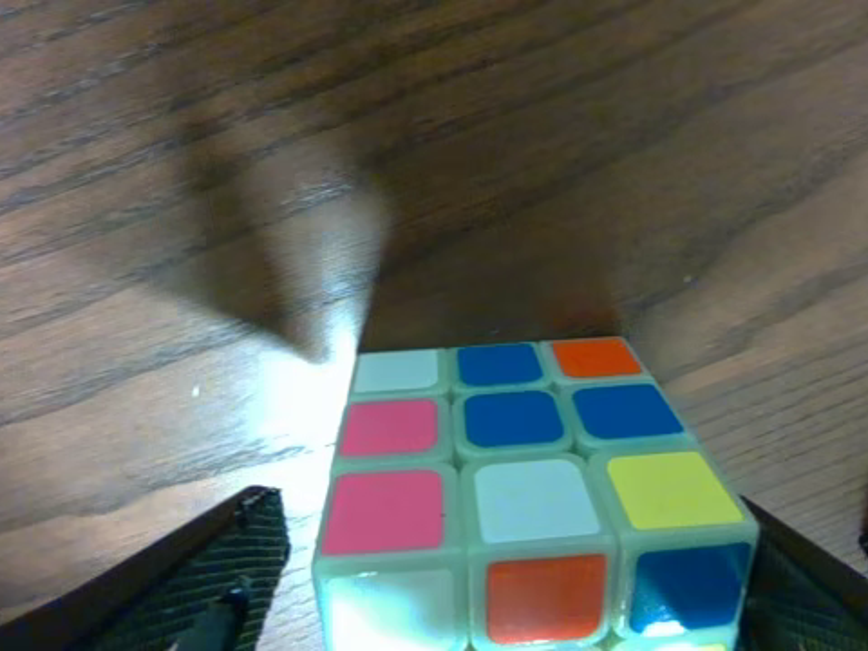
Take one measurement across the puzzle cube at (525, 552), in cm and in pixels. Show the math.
Physical size ≈ 1.8 cm
Edges: (469, 556), (615, 547)
Size in the image = √((615 - 469)² + (556 - 547)²) = 146 px
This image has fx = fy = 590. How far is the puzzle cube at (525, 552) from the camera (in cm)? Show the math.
Distance from the camera = focal length · physical size / size in the image = 590 · 1.8 / 146 = 7.3 cm
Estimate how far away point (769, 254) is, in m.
0.120
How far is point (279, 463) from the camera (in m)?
0.127
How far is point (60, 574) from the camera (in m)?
0.132
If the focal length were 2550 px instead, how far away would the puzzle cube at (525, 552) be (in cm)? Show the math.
Distance from the camera = focal length · physical size / size in the image = 2550 · 1.8 / 146 = 31.4 cm
